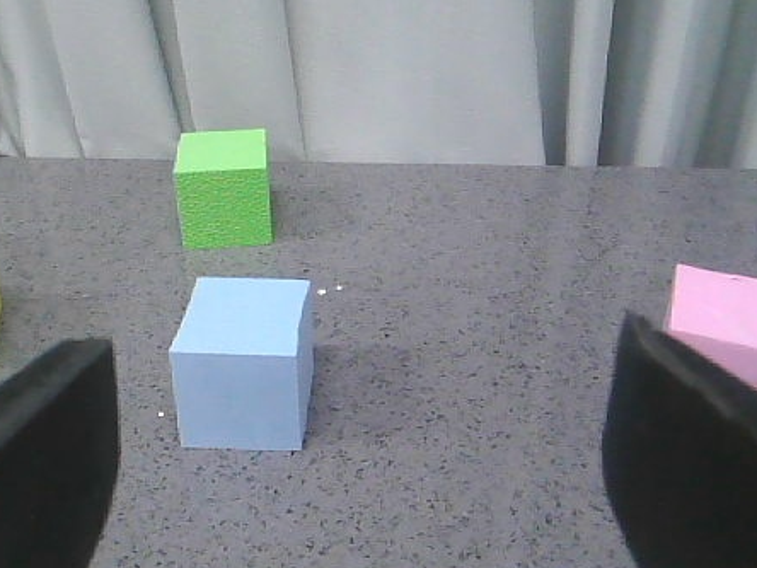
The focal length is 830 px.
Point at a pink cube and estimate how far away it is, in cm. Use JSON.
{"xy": [742, 321], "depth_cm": 40.2}
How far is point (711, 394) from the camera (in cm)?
8.6
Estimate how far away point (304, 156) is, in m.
0.692
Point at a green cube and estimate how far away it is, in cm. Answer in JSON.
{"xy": [219, 173], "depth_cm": 54.6}
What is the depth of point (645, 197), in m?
0.635
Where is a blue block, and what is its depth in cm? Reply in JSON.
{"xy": [242, 347], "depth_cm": 38.6}
